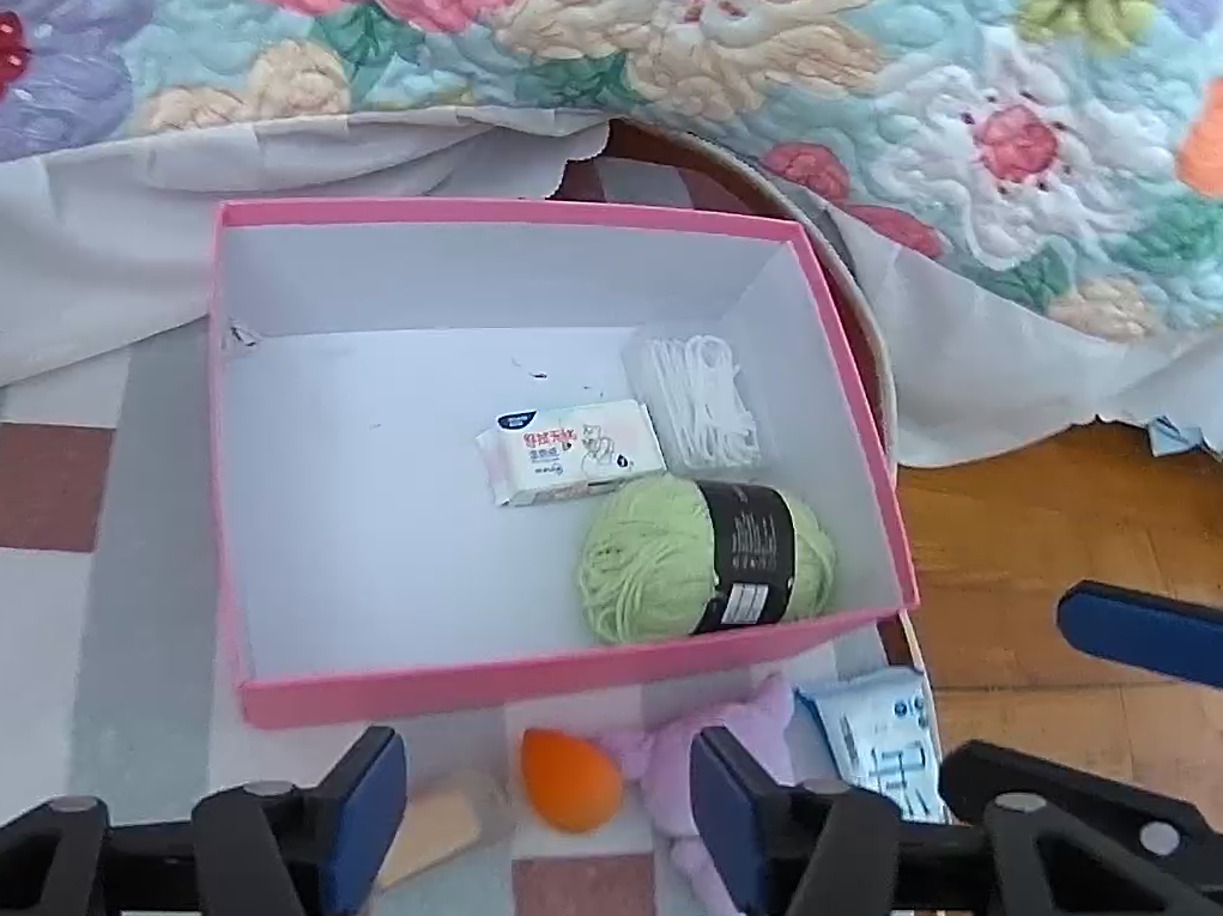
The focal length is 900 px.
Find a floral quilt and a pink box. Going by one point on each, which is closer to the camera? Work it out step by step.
Floral quilt: pixel (1132, 61), depth ≈ 26.6 cm
Pink box: pixel (374, 332), depth ≈ 46.5 cm
Depths: 26.6 < 46.5
Answer: floral quilt
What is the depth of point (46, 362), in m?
0.408
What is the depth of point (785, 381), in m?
0.457
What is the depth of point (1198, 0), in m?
0.233
